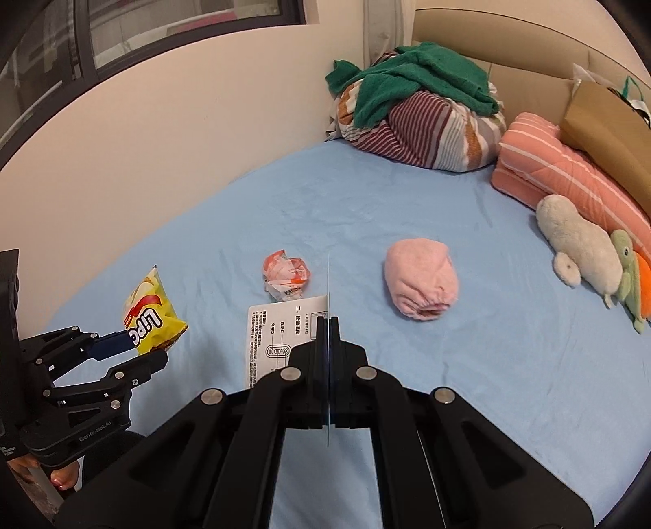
The estimated depth of the green towel located at (407, 82) from the camera is 22.0 in.
The point at (162, 78) and the rolled pink cloth located at (420, 278) sit about 30.0 in from each other.
The depth at the point at (276, 260) is 15.1 in.
Of the white leaflet located at (276, 337) and the crumpled wrapper located at (287, 274), the camera is closer to the white leaflet.
